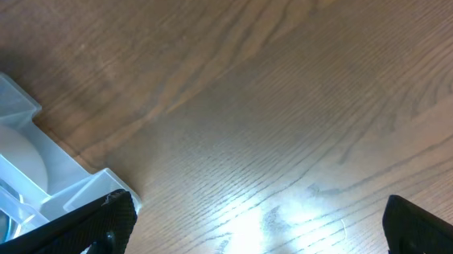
gap between jaw tips and the container seen at <48, 185>? (in centimeters)
34.1 centimeters
